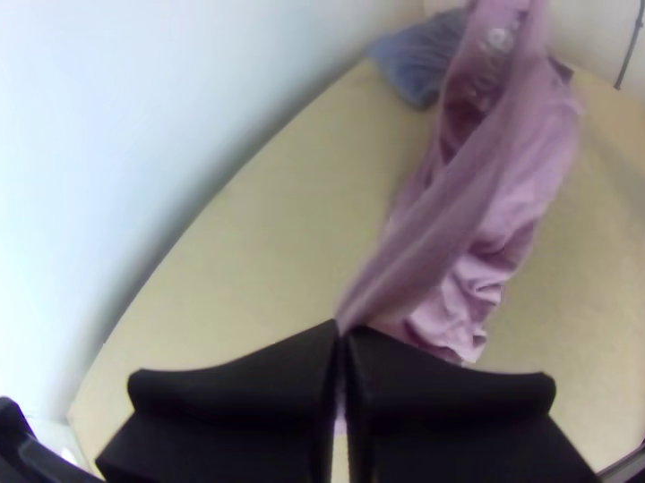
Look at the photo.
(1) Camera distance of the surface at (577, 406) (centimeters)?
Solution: The surface at (577, 406) sits about 20.5 cm away.
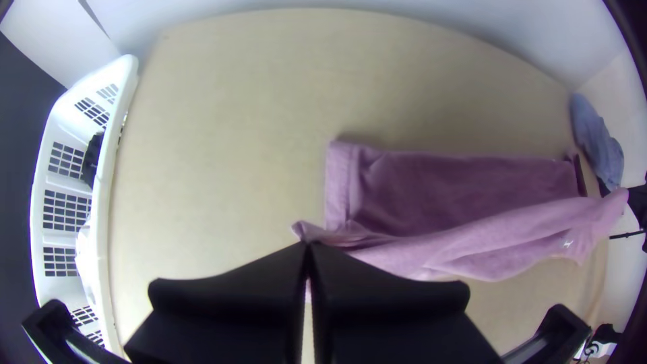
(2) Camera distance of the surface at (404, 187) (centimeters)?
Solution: The surface at (404, 187) sits about 21.0 cm away.
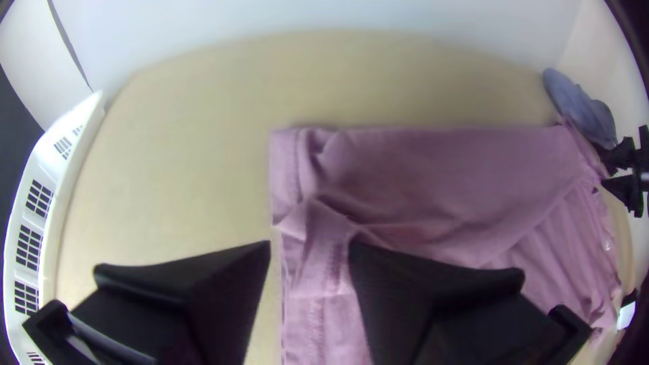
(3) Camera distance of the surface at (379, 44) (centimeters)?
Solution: The surface at (379, 44) sits about 30.1 cm away.
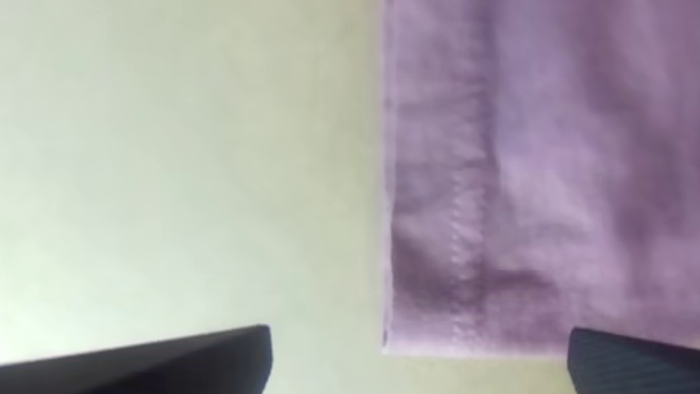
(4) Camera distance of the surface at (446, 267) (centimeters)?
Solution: The surface at (446, 267) sits about 14.1 cm away.
